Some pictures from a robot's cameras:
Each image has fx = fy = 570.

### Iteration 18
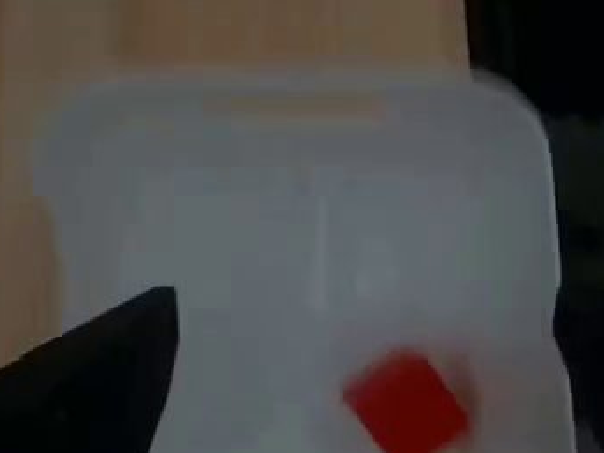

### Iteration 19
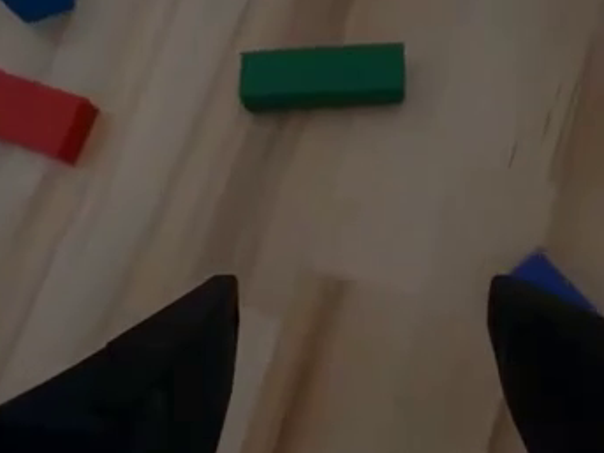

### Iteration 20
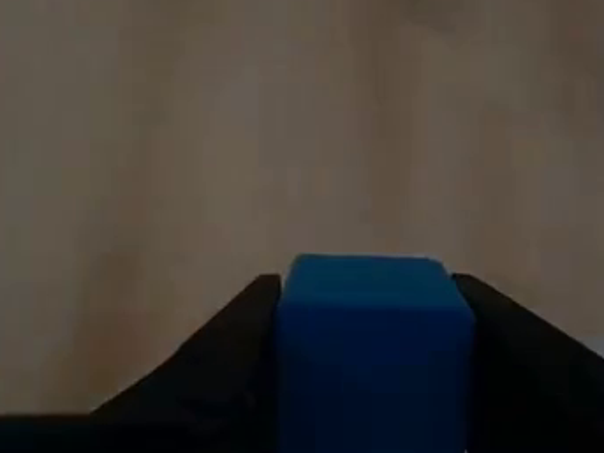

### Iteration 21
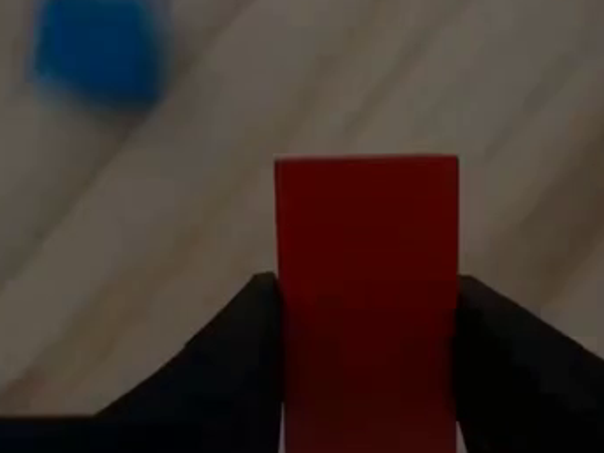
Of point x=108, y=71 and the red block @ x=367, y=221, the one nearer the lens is the red block @ x=367, y=221.
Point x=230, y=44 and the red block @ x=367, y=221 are 4.0 in apart.
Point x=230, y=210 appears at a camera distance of 6.9 in.
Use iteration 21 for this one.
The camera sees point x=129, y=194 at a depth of 6.8 in.
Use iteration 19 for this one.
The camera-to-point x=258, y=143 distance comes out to 10.3 in.
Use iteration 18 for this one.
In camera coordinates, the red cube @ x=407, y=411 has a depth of 8.7 in.
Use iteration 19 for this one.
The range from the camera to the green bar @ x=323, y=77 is 9.7 in.
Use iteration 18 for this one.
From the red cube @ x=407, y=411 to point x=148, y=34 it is 7.3 in.
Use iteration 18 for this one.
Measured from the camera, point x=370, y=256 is 9.2 in away.
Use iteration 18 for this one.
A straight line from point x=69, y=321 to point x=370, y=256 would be 4.7 in long.
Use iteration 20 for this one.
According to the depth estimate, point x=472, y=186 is 11.9 in from the camera.
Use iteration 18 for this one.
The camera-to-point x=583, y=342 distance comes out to 3.8 in.
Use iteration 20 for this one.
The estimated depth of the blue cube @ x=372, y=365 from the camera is 3.3 in.
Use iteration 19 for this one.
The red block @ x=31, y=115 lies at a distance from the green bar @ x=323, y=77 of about 5.5 in.
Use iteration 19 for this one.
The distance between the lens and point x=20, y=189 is 11.0 in.
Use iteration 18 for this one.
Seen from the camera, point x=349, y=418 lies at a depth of 8.9 in.
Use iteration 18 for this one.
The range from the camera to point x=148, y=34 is 9.3 in.
